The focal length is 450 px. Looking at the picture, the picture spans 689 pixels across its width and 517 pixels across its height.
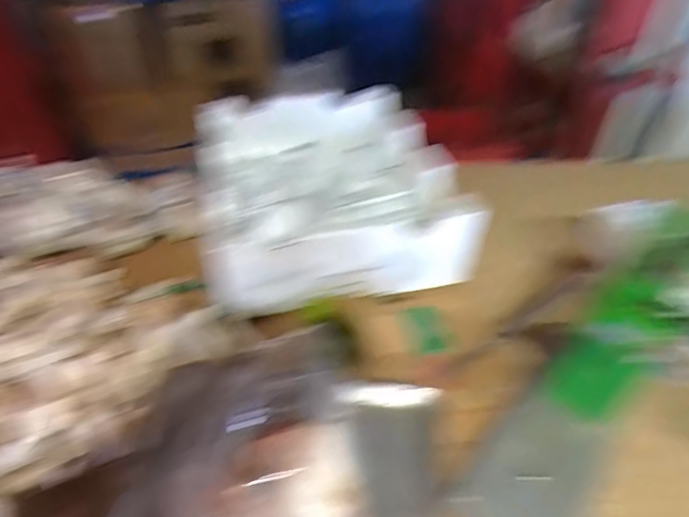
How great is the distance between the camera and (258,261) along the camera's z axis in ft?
2.273

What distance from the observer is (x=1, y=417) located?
0.557 meters

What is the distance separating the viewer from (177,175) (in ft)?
2.993

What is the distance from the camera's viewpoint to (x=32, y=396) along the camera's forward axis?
0.572 meters

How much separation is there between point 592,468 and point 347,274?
0.439 metres

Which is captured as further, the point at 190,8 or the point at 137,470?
the point at 190,8

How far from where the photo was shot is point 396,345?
73.4 centimetres

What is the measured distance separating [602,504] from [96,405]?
0.668 meters

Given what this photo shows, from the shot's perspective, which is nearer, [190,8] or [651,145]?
[651,145]

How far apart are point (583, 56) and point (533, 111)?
0.273 metres

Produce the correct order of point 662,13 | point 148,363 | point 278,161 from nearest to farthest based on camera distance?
point 148,363 < point 278,161 < point 662,13

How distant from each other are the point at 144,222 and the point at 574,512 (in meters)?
0.856

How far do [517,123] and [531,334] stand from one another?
4.723 ft

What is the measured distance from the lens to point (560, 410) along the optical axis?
0.625 meters

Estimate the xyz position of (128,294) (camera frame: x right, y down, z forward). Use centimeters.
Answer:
(-37.0, 6.1, 77.1)

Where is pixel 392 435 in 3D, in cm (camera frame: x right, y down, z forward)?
(5.8, 21.5, 54.7)

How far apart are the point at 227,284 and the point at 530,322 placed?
512 millimetres

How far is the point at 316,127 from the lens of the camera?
1.159 metres

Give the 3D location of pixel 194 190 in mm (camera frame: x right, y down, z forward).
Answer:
(-312, -141, 936)

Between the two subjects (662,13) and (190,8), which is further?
(190,8)

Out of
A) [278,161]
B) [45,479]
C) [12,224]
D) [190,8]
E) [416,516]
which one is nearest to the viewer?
[416,516]

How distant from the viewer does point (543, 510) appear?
554 mm

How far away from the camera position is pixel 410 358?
0.726 m
